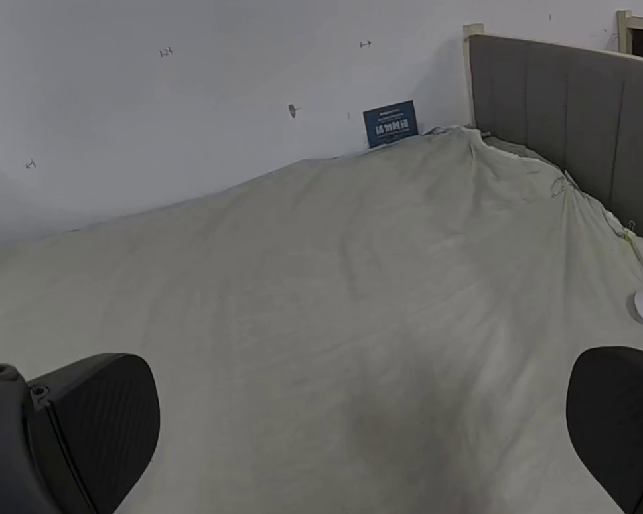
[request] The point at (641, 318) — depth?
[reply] It's 41.7 cm away.
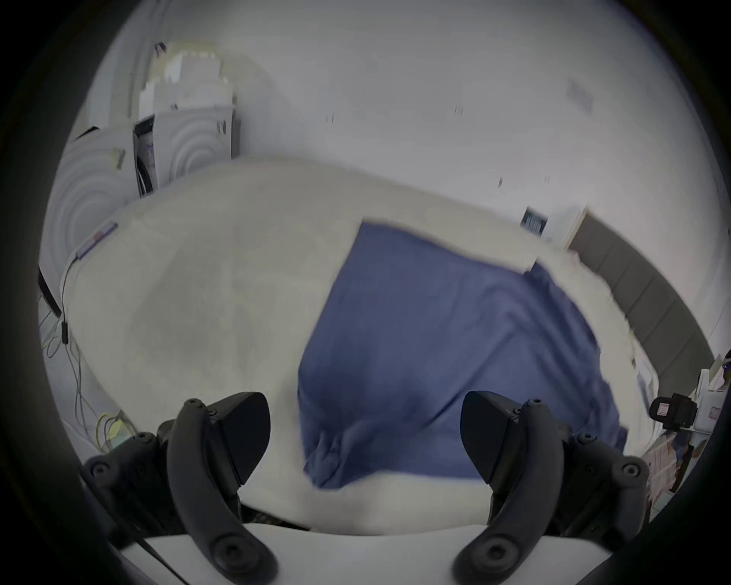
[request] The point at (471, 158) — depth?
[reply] It's 90.3 cm away.
